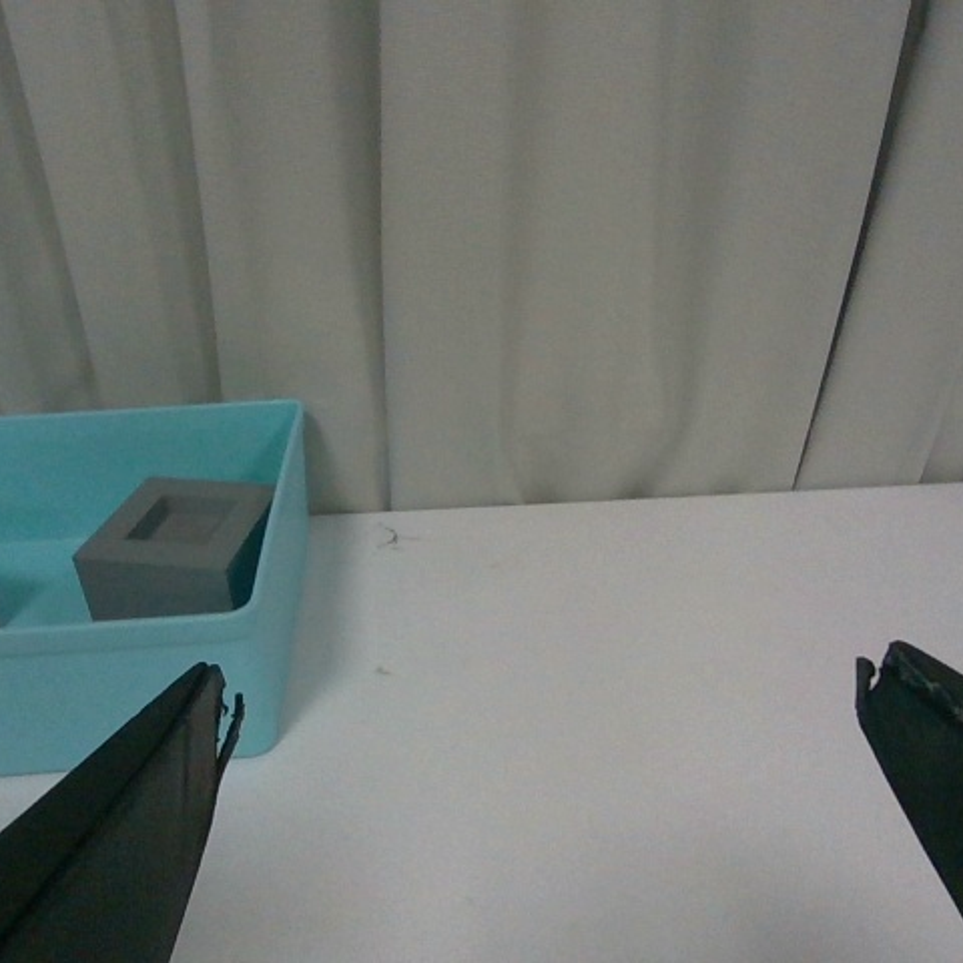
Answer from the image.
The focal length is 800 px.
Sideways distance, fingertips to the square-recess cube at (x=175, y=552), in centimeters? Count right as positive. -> -16.0
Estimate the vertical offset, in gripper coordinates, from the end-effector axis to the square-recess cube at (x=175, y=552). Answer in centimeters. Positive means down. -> 17.9
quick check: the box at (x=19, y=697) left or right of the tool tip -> left
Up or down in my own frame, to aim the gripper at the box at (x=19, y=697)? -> down
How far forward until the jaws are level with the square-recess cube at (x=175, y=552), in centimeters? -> 28.6
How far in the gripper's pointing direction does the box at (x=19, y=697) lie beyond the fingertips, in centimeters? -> 20.1
